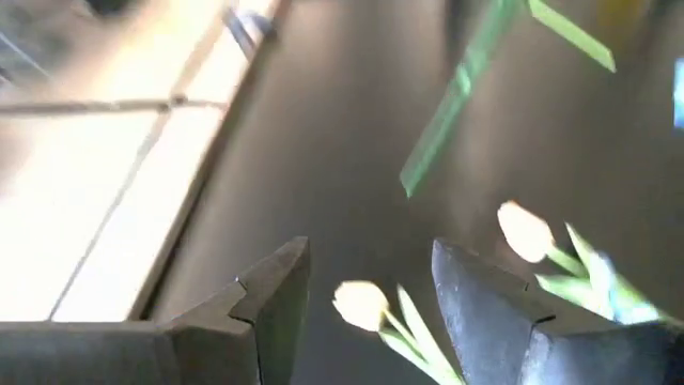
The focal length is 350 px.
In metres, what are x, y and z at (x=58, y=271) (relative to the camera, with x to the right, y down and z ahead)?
(-1.406, 0.371, 1.682)

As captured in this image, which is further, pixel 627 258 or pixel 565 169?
pixel 565 169

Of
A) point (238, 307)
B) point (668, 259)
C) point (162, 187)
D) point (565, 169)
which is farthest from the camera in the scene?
point (162, 187)

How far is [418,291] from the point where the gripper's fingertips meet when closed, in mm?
274

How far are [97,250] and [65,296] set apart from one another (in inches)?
9.26

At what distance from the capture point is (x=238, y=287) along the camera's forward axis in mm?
71

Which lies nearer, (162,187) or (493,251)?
(493,251)

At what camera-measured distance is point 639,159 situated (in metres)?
0.37

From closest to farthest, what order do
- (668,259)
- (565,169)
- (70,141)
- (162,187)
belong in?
1. (668,259)
2. (565,169)
3. (162,187)
4. (70,141)

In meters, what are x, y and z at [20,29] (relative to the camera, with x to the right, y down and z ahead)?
(-2.573, -1.321, 2.735)

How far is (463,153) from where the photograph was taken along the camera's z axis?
43.3 cm

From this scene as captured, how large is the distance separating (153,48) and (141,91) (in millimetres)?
492

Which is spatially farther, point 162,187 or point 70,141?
point 70,141

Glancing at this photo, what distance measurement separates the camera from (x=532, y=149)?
0.41 meters

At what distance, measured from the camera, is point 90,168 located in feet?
6.69

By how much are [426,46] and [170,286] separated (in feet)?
1.69

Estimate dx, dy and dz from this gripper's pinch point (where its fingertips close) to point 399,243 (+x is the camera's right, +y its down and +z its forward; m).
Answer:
(0.052, 0.035, 0.285)

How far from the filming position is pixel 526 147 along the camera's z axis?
0.41 m

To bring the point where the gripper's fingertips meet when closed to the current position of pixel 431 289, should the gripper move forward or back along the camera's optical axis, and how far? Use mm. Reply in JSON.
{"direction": "forward", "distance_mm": 251}

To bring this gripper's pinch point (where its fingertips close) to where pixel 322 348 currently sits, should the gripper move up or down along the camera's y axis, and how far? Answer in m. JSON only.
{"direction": "down", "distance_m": 0.139}

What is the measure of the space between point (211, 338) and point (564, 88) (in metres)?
0.53

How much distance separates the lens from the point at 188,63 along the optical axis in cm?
236.3

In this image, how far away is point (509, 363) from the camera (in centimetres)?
6.6

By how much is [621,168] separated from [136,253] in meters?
1.81

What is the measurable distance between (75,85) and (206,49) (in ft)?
3.67

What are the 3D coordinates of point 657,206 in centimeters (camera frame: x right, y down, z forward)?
(31.5, 1.1, 34.4)

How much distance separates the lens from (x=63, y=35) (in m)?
3.06
